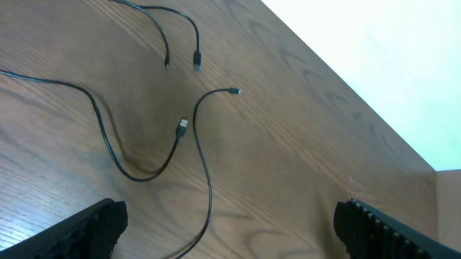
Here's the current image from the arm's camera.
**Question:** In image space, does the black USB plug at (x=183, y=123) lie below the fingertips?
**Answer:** No.

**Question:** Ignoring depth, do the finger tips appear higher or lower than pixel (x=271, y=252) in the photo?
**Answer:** Higher.

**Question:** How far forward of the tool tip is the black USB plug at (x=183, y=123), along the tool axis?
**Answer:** Approx. 322 mm.

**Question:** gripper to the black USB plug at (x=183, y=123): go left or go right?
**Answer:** Left.

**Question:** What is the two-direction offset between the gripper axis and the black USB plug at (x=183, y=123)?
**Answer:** Left 90 mm, then down 107 mm.

